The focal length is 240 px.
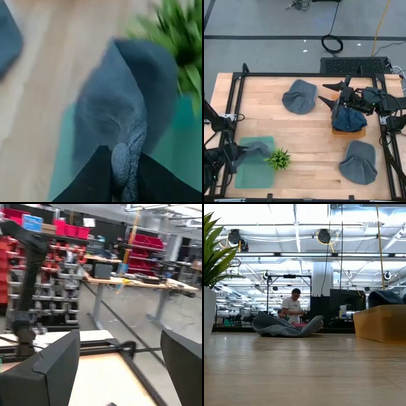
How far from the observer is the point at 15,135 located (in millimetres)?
349

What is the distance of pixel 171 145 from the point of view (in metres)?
0.285

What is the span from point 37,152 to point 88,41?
204mm

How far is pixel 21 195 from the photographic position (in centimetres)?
30.0

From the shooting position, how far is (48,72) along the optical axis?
1.297ft

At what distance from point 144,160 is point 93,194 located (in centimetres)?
3.1

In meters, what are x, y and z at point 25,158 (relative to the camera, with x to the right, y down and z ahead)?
(-0.107, 0.082, 0.325)

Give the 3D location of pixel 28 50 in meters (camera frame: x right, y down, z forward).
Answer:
(-0.134, -0.093, 0.434)

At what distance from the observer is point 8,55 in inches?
16.43

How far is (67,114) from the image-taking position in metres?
0.345

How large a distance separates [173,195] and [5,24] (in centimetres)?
46.7

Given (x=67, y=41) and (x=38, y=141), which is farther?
(x=67, y=41)

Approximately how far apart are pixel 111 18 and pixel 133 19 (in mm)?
39

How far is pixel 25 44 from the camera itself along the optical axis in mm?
445

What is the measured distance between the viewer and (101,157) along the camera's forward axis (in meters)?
0.091

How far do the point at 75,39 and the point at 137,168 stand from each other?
365mm

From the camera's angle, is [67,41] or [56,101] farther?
[67,41]

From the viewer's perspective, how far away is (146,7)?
0.414m

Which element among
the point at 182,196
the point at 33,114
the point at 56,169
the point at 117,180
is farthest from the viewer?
the point at 33,114

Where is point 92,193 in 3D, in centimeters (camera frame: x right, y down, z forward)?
(-0.2, 2.5, 6.3)

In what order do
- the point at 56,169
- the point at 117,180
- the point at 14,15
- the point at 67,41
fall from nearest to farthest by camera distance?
the point at 117,180 < the point at 56,169 < the point at 67,41 < the point at 14,15

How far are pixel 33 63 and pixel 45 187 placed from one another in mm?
218

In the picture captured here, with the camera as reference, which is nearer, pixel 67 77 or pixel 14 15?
pixel 67 77
